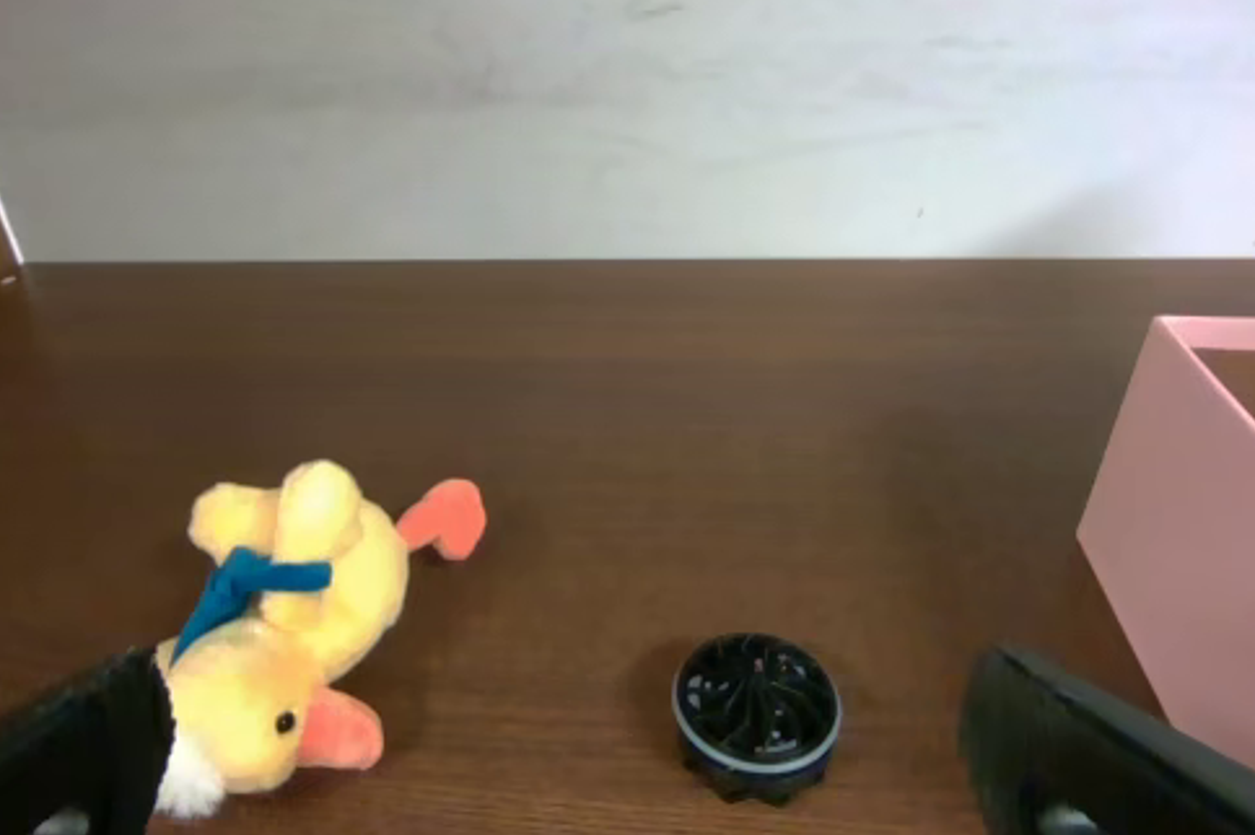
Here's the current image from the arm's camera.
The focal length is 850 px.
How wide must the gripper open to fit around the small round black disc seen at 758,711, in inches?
2.0 inches or so.
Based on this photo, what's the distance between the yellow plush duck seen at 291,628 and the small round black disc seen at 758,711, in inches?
Straight line: 5.9 inches.
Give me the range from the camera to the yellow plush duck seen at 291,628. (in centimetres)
Depth: 26.9 centimetres.
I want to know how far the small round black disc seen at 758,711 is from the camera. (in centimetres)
It's roughly 26.2 centimetres from the lens.
